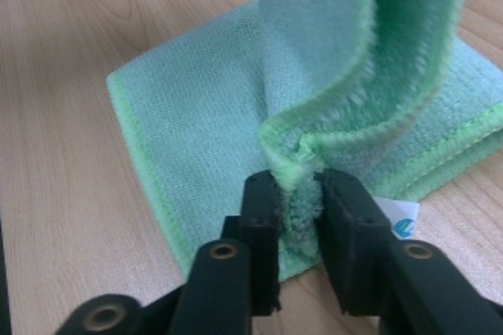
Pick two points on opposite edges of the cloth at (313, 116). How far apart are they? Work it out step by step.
True size ≈ 13.1 cm
Edge pixels: (149, 199), (462, 42)
Apparent size = √((462 − 149)² + (199 − 42)²) = 350 px
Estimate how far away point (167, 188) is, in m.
0.129
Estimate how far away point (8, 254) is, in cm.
14.4
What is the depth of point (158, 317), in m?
0.060
